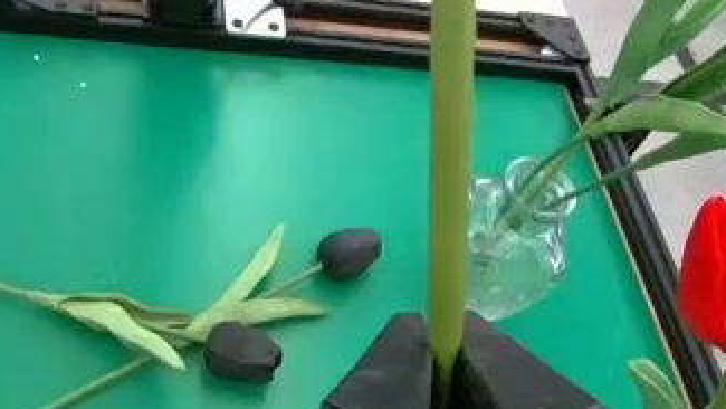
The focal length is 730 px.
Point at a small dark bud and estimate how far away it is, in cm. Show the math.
Location: (244, 354)
Edge pixels: (205, 344), (279, 362)
Span in pixels = sqrt((279 - 205)^2 + (362 - 344)^2) = 76 px
Real span ≈ 4.6 cm
Depth = focal length * real span / span in pixels = 730 * 4.6 / 76 = 44.2 cm
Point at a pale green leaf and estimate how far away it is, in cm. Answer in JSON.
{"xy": [103, 316], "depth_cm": 44.0}
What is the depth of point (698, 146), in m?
0.334
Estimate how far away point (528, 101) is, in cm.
66.9
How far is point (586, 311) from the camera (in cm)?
55.0
